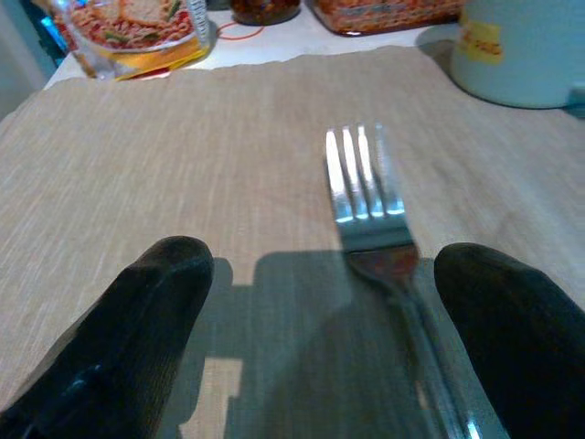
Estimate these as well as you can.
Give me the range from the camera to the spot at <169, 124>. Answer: 21.6cm
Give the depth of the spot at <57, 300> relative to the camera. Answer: 13.5cm
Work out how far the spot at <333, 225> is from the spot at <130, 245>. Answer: 8.3cm
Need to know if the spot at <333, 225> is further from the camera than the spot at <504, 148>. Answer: nope
